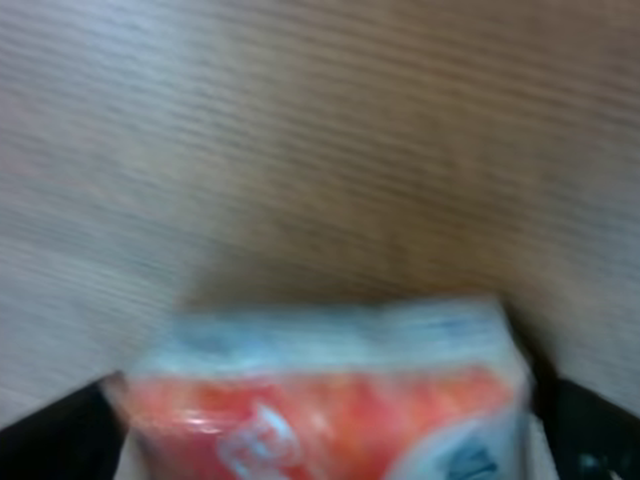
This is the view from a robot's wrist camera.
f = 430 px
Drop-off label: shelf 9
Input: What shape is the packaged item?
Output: The part in view looks roughly rectangular.
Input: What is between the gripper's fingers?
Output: a red and white packet
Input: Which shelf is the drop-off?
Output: The drop-off is shelf 9.
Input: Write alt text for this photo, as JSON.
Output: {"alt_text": "Blurry close-up of a red and white packet between dark gripper fingers, above a brown wood-look surface"}
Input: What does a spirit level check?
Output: It checks whether a surface is level or upright.
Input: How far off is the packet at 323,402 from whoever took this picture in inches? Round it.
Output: About 3 inches from the camera.
